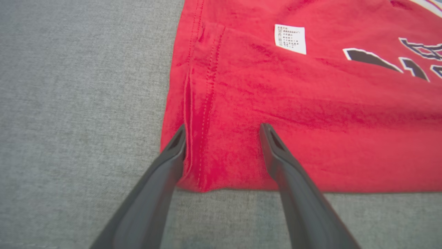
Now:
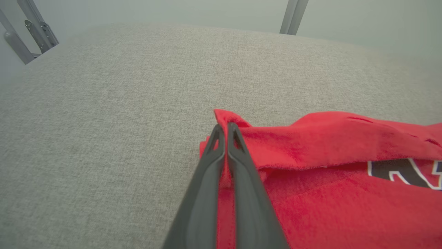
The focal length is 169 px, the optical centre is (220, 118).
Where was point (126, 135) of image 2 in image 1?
[96, 18]
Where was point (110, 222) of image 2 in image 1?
[78, 81]
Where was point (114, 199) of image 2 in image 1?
[82, 64]
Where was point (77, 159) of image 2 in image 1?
[46, 37]
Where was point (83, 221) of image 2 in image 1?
[52, 81]
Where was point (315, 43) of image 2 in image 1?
out of view
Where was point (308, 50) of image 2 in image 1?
out of view
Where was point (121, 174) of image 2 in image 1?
[90, 46]
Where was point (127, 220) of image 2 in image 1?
[96, 79]
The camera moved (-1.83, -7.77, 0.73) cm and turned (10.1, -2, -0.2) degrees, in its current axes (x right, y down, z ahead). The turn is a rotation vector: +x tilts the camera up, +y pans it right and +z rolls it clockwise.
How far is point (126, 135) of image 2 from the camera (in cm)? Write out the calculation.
In image 1: (96, 18)
Lens distortion: too large to triangulate
Depth by eye ≈ 15.5 cm
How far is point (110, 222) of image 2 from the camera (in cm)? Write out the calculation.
In image 1: (78, 81)
Lens distortion: too large to triangulate
Depth by eye ≈ 11.3 cm
